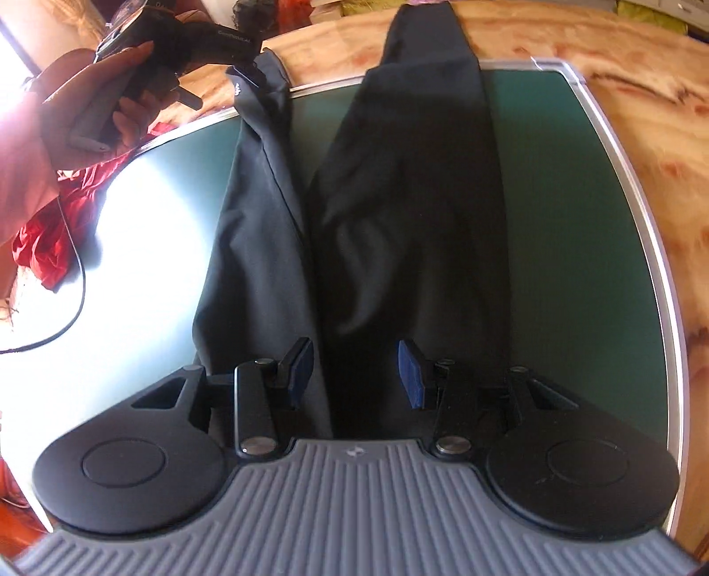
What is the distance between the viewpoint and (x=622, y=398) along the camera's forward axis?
133mm

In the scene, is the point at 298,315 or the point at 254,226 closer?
the point at 298,315

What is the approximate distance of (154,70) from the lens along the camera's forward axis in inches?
7.51

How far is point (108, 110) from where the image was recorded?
0.17 m

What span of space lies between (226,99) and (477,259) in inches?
17.48

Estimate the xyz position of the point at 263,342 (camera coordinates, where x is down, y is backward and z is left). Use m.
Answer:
(0.045, -0.203, 0.061)

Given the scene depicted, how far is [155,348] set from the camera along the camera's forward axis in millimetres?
241

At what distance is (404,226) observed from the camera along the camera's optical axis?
211mm

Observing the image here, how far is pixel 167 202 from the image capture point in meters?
0.32

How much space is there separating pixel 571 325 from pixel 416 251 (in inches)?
4.19

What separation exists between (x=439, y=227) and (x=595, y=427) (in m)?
0.17

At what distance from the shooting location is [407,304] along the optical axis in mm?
187

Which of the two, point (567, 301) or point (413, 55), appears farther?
point (413, 55)

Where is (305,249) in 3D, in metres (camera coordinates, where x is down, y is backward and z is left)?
(-0.015, -0.215, 0.035)

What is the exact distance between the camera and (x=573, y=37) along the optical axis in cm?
29.3

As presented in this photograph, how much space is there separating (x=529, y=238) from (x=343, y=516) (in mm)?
198

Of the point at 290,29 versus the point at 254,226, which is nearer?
the point at 254,226
